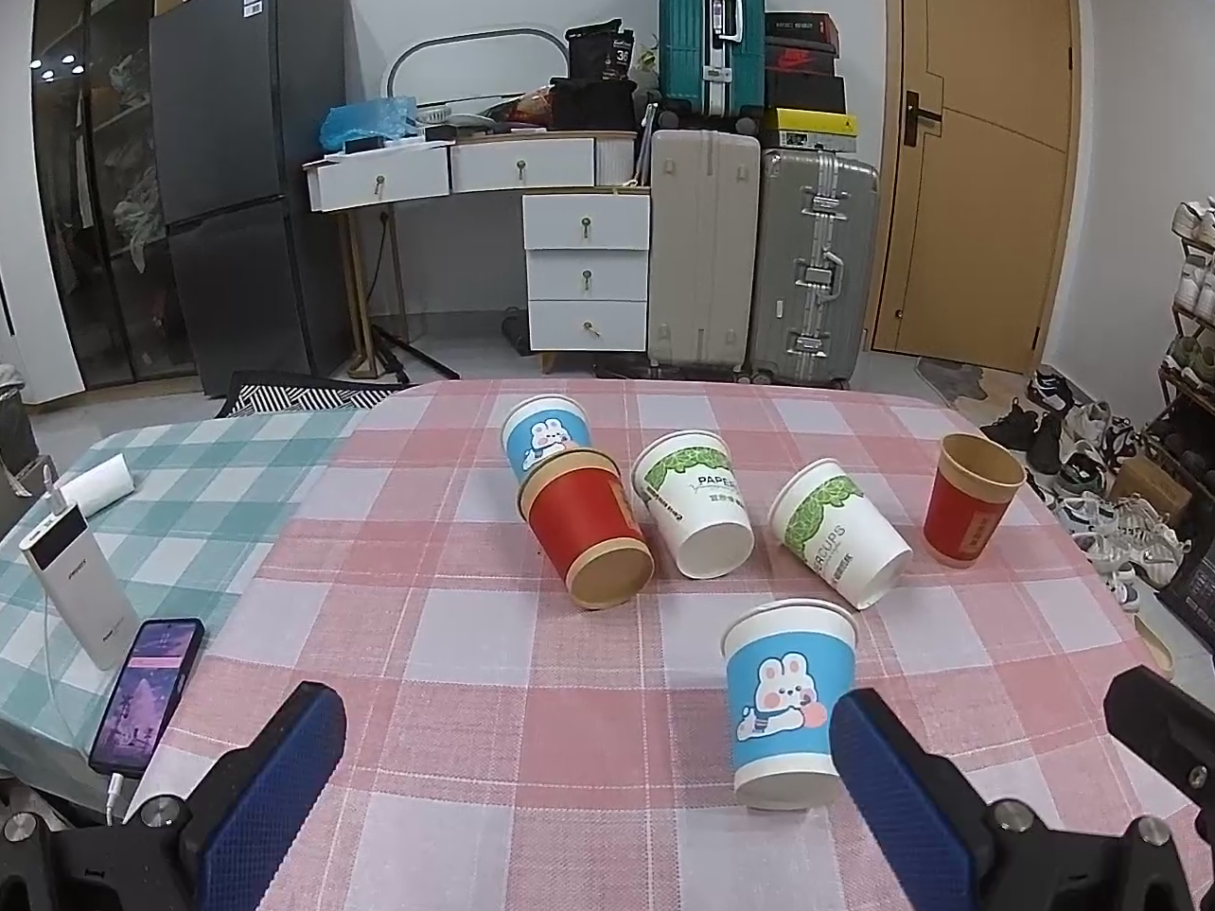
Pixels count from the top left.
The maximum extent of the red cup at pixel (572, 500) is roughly 103 millimeters.
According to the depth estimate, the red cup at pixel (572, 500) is 357 millimeters from the camera.
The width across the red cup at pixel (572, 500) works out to 58 millimeters.
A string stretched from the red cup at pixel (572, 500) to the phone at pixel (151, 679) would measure 399 millimeters.
